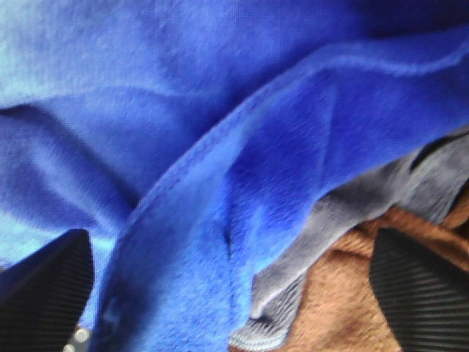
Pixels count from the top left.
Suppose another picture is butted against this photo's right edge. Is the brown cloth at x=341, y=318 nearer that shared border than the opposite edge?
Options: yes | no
yes
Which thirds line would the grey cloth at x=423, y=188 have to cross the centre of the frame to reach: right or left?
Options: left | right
left
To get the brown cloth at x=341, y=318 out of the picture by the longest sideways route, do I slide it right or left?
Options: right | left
left
